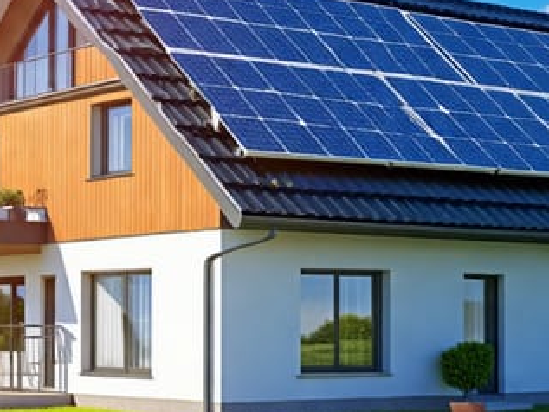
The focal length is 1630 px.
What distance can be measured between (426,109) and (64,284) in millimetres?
6663

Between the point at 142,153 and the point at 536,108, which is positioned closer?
the point at 142,153

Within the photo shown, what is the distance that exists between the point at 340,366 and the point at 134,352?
10.5 ft

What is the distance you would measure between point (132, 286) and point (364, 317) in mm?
3628

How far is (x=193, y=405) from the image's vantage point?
77.7ft

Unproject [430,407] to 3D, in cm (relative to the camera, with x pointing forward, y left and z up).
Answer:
(2536, -240, -310)

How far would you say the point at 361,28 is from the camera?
96.8ft

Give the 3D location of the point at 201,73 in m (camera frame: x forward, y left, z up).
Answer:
(24.81, 1.11, 2.02)

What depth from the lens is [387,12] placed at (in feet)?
102

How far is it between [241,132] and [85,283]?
180 inches

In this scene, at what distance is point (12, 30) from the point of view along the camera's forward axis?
98.1 ft

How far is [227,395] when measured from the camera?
2327 cm

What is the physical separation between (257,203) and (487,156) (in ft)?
18.6

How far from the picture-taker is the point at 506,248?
87.9 feet

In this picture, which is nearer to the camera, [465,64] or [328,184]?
[328,184]

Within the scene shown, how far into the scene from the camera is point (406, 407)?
25.1m

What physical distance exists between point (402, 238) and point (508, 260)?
2.43 metres

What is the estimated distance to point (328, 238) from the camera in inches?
959

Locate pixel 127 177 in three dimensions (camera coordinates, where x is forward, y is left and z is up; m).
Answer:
(25.45, 2.29, 0.45)

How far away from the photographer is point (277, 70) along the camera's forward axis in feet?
85.5
